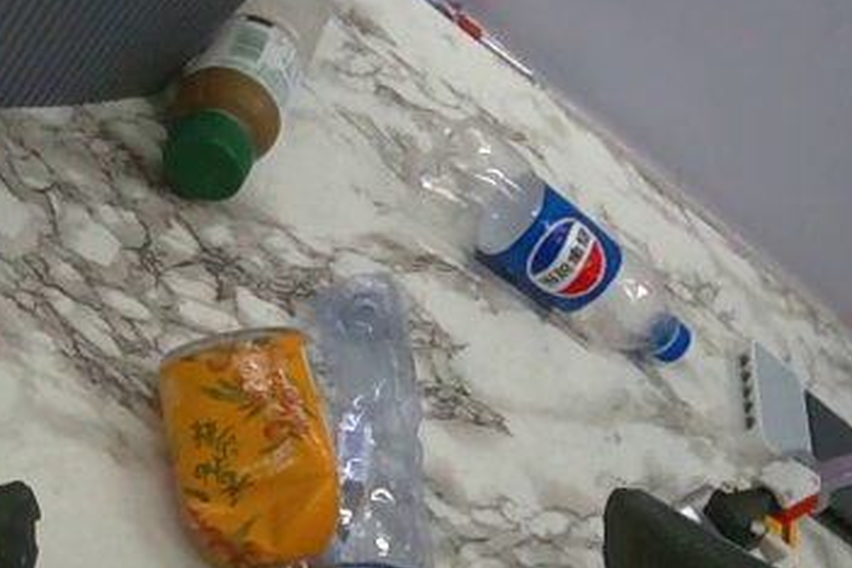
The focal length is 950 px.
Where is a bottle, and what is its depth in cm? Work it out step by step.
Location: (234, 93)
Opposite edges: (203, 54), (290, 91)
Apparent size = √((290 - 203)² + (91 - 54)²) = 95 px
Physical size ≈ 4.5 cm
Distance from the camera = focal length × physical size / apparent size = 950 × 4.5 / 95 = 45.0 cm
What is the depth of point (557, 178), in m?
0.703
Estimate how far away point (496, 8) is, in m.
0.725
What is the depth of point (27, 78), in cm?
40.3
